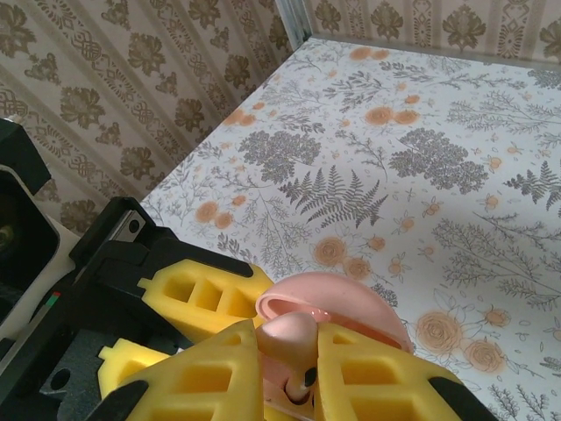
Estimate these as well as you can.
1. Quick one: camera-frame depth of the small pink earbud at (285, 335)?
Around 80 millimetres
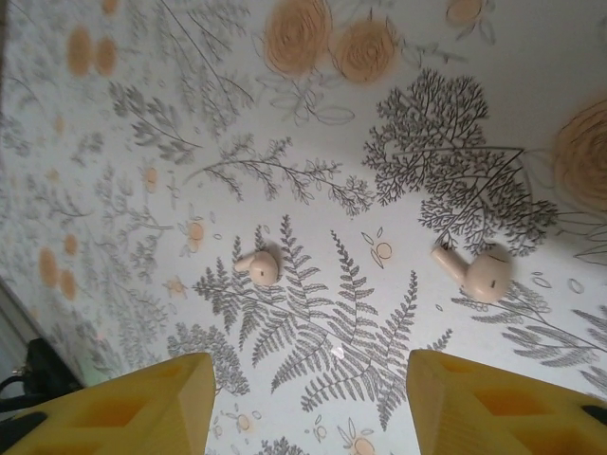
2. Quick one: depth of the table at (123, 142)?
Around 274 millimetres
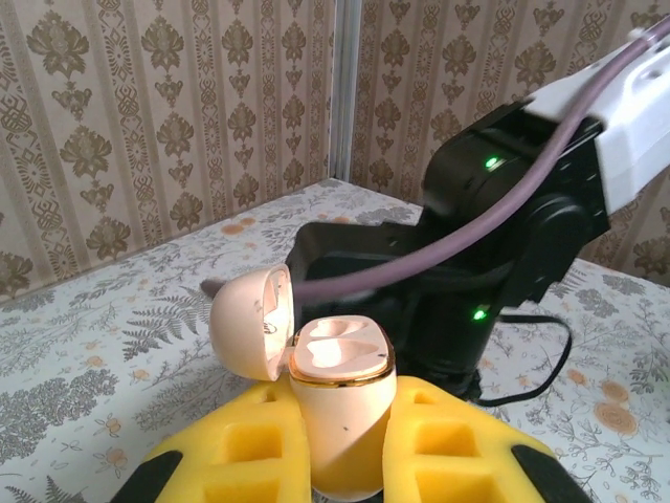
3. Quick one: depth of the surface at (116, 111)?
Around 584 millimetres
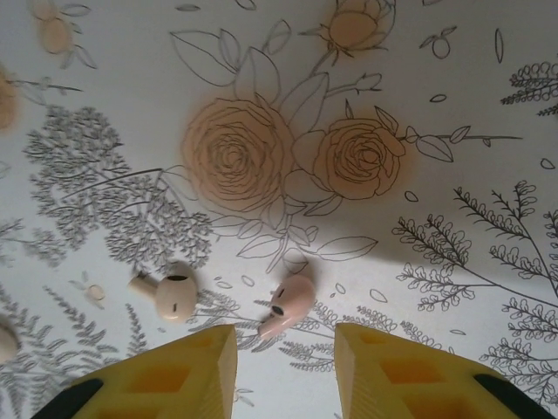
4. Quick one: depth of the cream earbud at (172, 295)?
Around 126 millimetres
